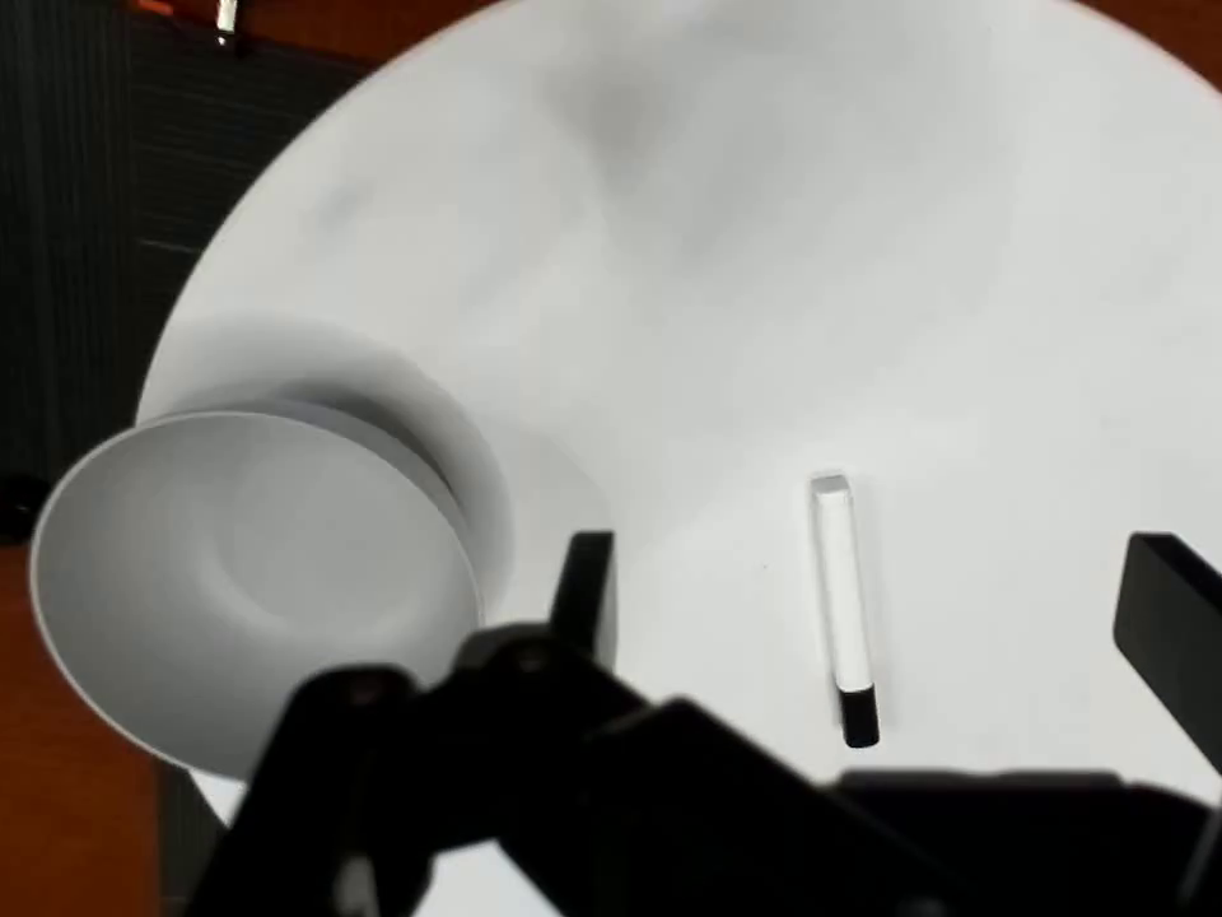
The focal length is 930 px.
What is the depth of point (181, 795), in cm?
136.8
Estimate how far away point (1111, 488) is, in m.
0.427
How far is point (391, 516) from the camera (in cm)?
41.5
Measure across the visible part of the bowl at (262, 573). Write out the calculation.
Real span ≈ 16.8 cm
Edges: (61, 671), (429, 476)
Span in pixels = √((429 − 61)² + (671 − 476)²) = 416 px
